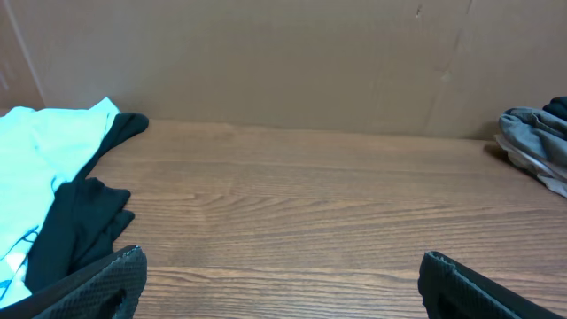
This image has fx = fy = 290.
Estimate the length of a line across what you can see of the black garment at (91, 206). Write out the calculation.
True size ≈ 8.9 cm
Opposite edges: (60, 187), (125, 227)
Size in pixels = √((125 - 60)² + (227 - 187)²) = 76 px
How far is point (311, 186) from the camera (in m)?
0.438
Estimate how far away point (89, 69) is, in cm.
53.7
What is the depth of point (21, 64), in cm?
52.7
